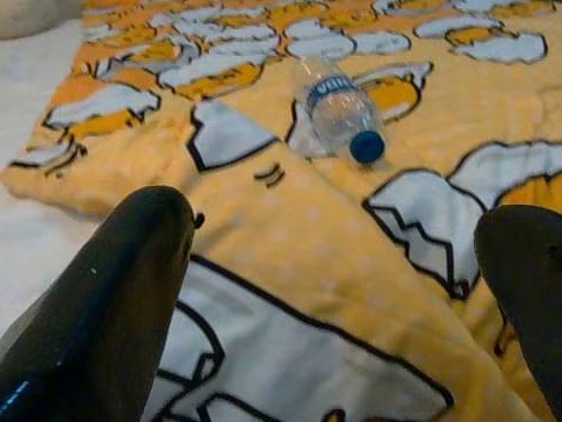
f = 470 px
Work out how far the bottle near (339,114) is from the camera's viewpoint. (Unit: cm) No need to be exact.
Close to 43 centimeters.
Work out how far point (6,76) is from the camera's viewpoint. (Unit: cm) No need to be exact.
Close to 85 centimeters.
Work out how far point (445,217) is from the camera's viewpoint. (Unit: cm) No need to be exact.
Close to 38 centimeters.
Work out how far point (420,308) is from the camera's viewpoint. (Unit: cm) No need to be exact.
Close to 31 centimeters.
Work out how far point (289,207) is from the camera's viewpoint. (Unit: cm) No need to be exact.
Close to 33 centimeters.
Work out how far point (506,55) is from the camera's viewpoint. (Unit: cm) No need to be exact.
Close to 60 centimeters.
